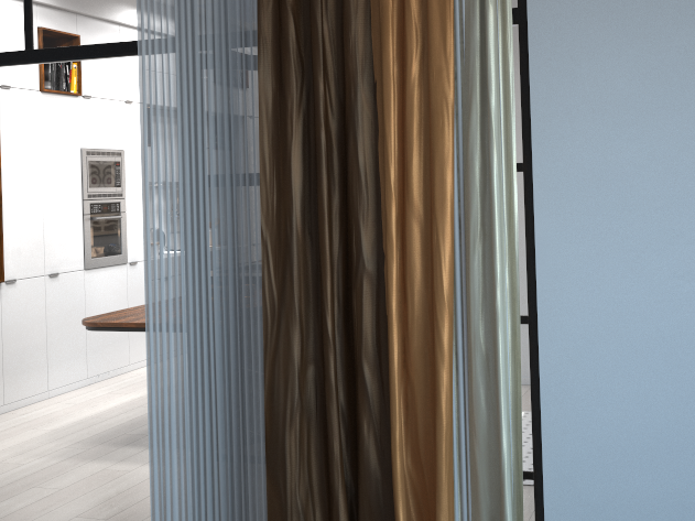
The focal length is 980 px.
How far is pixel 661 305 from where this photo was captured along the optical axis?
2.90m

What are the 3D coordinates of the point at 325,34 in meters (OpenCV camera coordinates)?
(-0.07, -0.73, 3.12)

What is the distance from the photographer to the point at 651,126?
2866 mm

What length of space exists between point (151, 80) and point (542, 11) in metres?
1.38

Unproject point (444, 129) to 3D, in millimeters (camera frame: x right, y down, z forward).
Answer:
(299, -404, 2985)

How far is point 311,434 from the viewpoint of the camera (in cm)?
319

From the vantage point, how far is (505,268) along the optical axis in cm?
301

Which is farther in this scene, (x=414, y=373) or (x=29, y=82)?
(x=29, y=82)

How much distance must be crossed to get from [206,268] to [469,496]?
1.17 m

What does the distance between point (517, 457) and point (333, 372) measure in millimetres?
627

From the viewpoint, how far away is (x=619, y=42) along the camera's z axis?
2.88m

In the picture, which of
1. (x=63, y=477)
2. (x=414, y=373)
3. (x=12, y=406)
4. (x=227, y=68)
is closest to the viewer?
(x=414, y=373)

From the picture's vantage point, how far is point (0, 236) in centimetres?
732

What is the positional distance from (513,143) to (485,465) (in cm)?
99

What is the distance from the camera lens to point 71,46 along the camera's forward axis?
3843 millimetres

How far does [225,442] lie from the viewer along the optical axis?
344 centimetres

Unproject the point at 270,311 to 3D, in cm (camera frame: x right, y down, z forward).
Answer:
(-24, 16, 316)

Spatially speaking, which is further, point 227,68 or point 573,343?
point 227,68

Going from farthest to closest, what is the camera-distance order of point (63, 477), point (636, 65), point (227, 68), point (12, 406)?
point (12, 406) > point (63, 477) > point (227, 68) > point (636, 65)

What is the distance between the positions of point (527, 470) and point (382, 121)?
1.27 m

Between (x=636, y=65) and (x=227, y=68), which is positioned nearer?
(x=636, y=65)

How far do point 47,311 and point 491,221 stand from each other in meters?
5.65

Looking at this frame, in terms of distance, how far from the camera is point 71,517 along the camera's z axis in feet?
16.4
